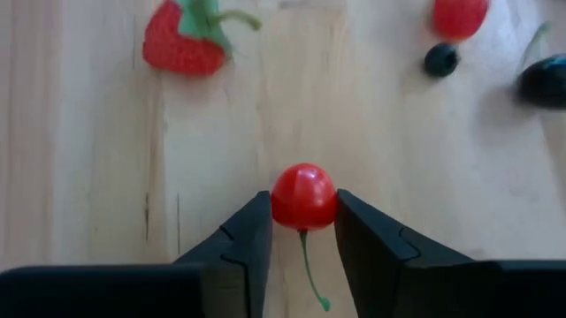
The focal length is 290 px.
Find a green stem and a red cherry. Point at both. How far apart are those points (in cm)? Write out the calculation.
Green stem: pixel (323, 300), depth: about 11.4 cm
Red cherry: pixel (303, 193), depth: about 9.6 cm
Offset across the image: about 4.6 cm
Depth offset = 11.4 - 9.6 = 1.8 cm
Straight-line distance = sqrt(offset across the image^2 + depth offset^2) = sqrt(4.6^2 + 1.8^2) = 4.9 cm
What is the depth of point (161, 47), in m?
0.11
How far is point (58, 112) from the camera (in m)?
0.12
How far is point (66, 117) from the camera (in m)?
0.12
